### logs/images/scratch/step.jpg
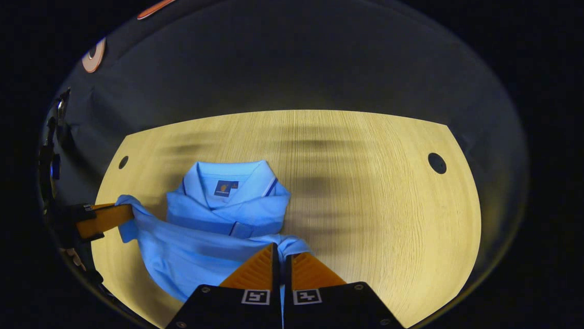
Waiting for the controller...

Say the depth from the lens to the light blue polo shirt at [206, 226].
Looks like 8in.
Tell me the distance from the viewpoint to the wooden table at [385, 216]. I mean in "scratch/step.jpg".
Maybe 8in.
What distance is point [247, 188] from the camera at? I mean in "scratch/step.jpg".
Around 10in.
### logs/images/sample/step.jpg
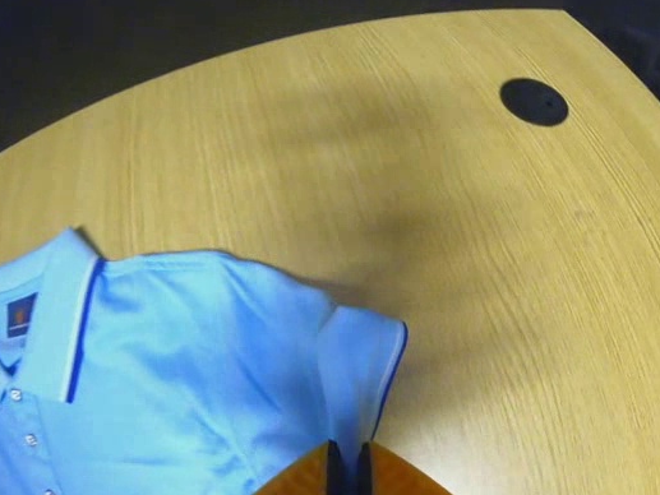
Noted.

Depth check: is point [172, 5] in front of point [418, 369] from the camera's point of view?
No
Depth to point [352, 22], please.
The depth is 13in.
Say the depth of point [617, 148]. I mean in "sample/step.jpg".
10in from the camera.
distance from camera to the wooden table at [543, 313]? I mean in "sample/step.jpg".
Its depth is about 8in.
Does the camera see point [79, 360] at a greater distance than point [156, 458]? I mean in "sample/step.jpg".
Yes
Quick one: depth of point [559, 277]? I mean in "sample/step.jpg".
Its depth is about 8in.
